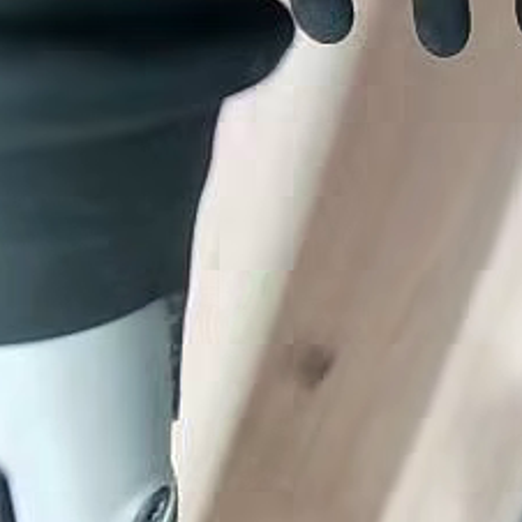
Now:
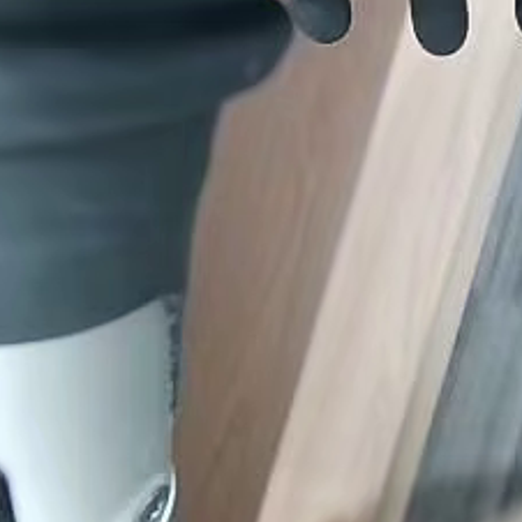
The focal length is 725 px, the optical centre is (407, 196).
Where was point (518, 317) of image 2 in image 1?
out of view
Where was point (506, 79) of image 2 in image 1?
out of view
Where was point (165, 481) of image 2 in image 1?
on the gripper
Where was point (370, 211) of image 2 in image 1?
out of view
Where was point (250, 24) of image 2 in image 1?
on the gripper
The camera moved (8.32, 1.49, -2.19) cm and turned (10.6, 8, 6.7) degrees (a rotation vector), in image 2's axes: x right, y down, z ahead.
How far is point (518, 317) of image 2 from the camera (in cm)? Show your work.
In image 1: out of view, so can't triangulate
Estimated depth ≈ 66.0 cm
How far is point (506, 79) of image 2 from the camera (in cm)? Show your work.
In image 1: out of view, so can't triangulate
Estimated depth ≈ 63.9 cm
